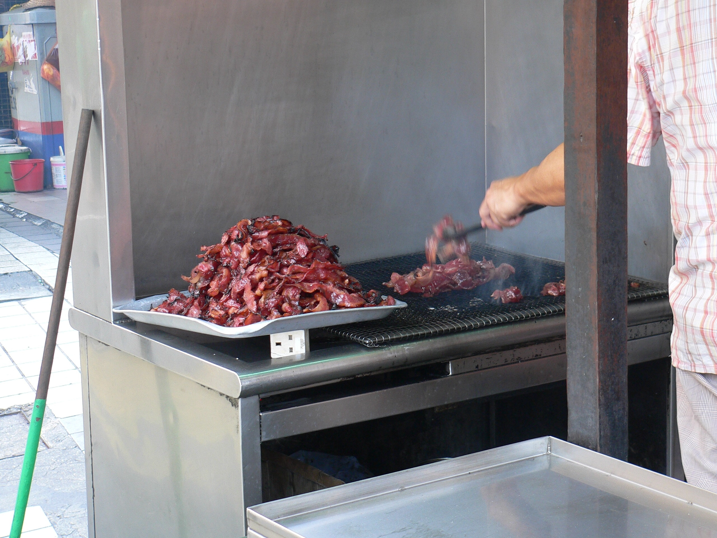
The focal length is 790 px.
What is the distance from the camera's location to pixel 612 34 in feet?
4.51

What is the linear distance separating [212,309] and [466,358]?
2.43ft

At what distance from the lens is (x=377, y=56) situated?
331 cm

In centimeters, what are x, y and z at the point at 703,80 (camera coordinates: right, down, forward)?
(73, -40, 167)

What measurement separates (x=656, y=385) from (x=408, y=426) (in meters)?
0.98

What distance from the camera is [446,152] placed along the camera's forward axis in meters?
3.57

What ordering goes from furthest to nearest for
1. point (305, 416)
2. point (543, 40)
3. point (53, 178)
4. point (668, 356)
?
point (53, 178) → point (543, 40) → point (668, 356) → point (305, 416)

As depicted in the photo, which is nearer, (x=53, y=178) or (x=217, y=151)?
(x=217, y=151)

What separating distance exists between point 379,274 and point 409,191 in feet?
1.77

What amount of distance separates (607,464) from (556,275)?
1.63 m

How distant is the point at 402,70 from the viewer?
11.1 feet

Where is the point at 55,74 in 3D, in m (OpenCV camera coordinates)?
(-4.60, -2.96, 11.93)

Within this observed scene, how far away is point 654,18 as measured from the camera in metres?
1.74

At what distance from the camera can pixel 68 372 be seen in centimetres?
555

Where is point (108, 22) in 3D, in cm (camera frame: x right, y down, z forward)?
(-76, -74, 237)

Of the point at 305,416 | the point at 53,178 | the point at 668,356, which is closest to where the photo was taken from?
the point at 305,416

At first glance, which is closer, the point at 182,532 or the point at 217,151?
the point at 182,532

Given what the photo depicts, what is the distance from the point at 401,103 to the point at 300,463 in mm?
1675

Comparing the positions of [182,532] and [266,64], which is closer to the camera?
[182,532]

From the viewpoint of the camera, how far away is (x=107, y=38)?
237 centimetres

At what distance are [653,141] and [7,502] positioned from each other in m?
3.34

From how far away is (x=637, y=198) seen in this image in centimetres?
299

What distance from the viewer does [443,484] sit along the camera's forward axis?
1.37 meters
